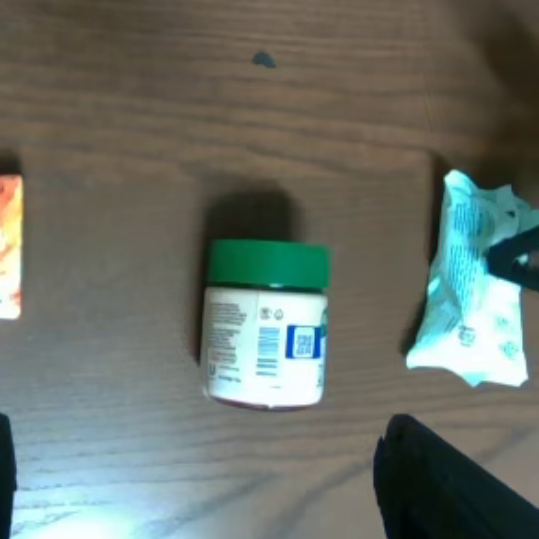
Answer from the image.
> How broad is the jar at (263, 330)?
2.5 inches.
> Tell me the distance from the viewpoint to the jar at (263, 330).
11.7 inches.
